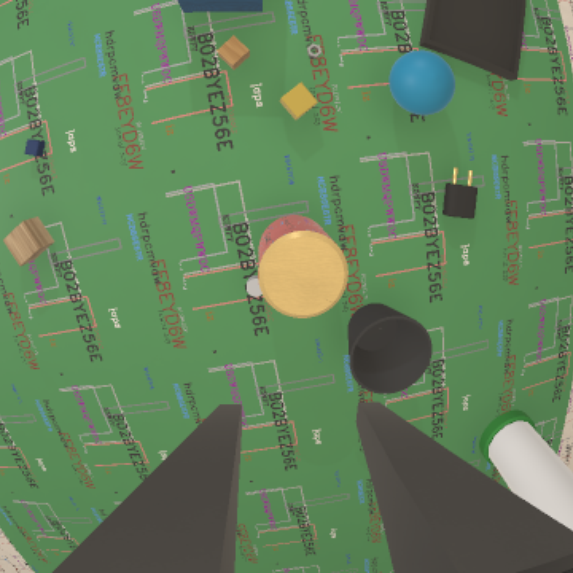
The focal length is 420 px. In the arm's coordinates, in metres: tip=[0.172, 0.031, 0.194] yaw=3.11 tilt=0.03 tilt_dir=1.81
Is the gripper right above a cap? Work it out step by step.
Cap: pixel (253, 287)
Where the gripper would land: (275, 251)
Offset right in the picture ~ -0.019 m
Offset up in the picture ~ -0.059 m
Picture right, in the arm's axes = (cos(yaw), sin(yaw)) = (cos(3.11), sin(3.11)) = (-1.000, 0.032)
Picture up, in the arm's axes = (-sin(yaw), cos(yaw)) = (-0.032, -1.000)
Move = offset right * picture right + offset up * picture up = -0.019 * (-1.000, 0.032) + (-0.059) * (-0.032, -1.000) = (0.021, 0.058) m
New position = tip + move = (0.172, 0.031) + (0.021, 0.058) = (0.193, 0.089) m
Distance to move = sqrt(0.021**2 + 0.058**2) = 0.062 m
Lined up (within 0.02 m)? 0.062 >= 0.02, so no
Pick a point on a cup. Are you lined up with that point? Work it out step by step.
Cup: pixel (387, 349)
Where the gripper would land: (275, 251)
Offset right in the picture ~ 0.134 m
Offset up in the picture ~ -0.135 m
Picture right, in the arm's axes = (cos(yaw), sin(yaw)) = (cos(3.11), sin(3.11)) = (-1.000, 0.032)
Picture up, in the arm's axes = (-sin(yaw), cos(yaw)) = (-0.032, -1.000)
Move = offset right * picture right + offset up * picture up = 0.134 * (-1.000, 0.032) + (-0.135) * (-0.032, -1.000) = (-0.130, 0.139) m
New position = tip + move = (0.172, 0.031) + (-0.130, 0.139) = (0.042, 0.170) m
Distance to move = sqrt((-0.130)**2 + 0.139**2) = 0.190 m
Lined up (within 0.02 m)? 0.190 >= 0.02, so no
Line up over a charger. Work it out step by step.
Charger: pixel (460, 198)
Where the gripper would land: (275, 251)
Offset right in the picture ~ 0.199 m
Offset up in the picture ~ 0.043 m
Picture right, in the arm's axes = (cos(yaw), sin(yaw)) = (cos(3.11), sin(3.11)) = (-1.000, 0.032)
Picture up, in the arm's axes = (-sin(yaw), cos(yaw)) = (-0.032, -1.000)
Move = offset right * picture right + offset up * picture up = 0.199 * (-1.000, 0.032) + 0.043 * (-0.032, -1.000) = (-0.200, -0.037) m
New position = tip + move = (0.172, 0.031) + (-0.200, -0.037) = (-0.028, -0.006) m
Distance to move = sqrt((-0.200)**2 + (-0.037)**2) = 0.203 m
Lined up already (within 0.02 m)? 0.203 >= 0.02, so no
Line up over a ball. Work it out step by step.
Ball: pixel (422, 83)
Where the gripper would land: (275, 251)
Offset right in the picture ~ 0.133 m
Offset up in the picture ~ 0.151 m
Picture right, in the arm's axes = (cos(yaw), sin(yaw)) = (cos(3.11), sin(3.11)) = (-1.000, 0.032)
Picture up, in the arm's axes = (-sin(yaw), cos(yaw)) = (-0.032, -1.000)
Move = offset right * picture right + offset up * picture up = 0.133 * (-1.000, 0.032) + 0.151 * (-0.032, -1.000) = (-0.138, -0.147) m
New position = tip + move = (0.172, 0.031) + (-0.138, -0.147) = (0.034, -0.116) m
Distance to move = sqrt((-0.138)**2 + (-0.147)**2) = 0.202 m
Lined up already (within 0.02 m)? 0.202 >= 0.02, so no
